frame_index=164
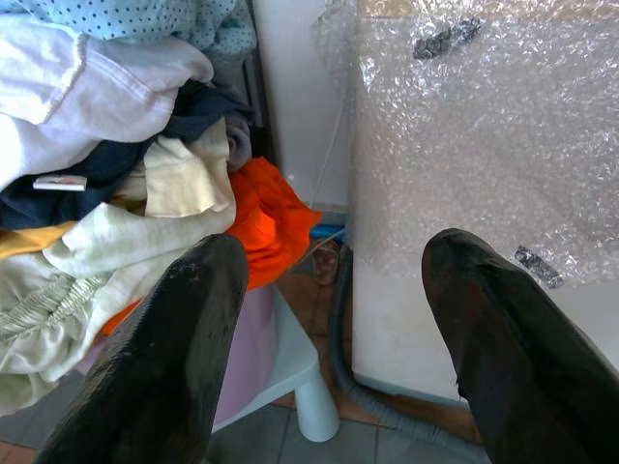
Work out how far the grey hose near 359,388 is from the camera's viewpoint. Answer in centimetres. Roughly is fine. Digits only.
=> 85
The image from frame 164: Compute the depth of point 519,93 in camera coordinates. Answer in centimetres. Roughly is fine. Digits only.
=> 33
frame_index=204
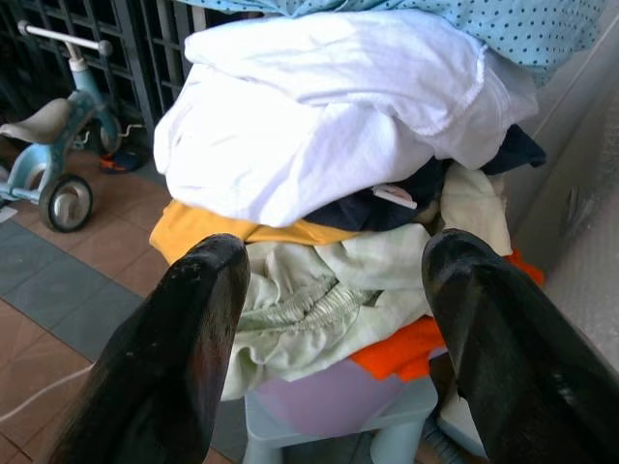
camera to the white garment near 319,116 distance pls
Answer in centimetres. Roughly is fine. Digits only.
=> 24
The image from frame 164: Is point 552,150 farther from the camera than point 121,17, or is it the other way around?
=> point 552,150
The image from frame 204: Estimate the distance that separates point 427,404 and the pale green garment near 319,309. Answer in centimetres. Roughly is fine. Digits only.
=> 42
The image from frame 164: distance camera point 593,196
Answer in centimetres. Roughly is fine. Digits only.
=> 34
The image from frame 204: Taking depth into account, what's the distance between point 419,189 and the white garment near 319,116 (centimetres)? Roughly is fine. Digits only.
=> 8
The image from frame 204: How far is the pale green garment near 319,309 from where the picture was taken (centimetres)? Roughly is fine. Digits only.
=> 29
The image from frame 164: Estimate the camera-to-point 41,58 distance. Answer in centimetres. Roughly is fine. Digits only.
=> 24
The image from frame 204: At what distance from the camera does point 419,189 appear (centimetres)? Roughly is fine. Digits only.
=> 27
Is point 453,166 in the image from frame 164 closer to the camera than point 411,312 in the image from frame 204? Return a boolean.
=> False
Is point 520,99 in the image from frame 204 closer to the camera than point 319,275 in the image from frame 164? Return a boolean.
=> True
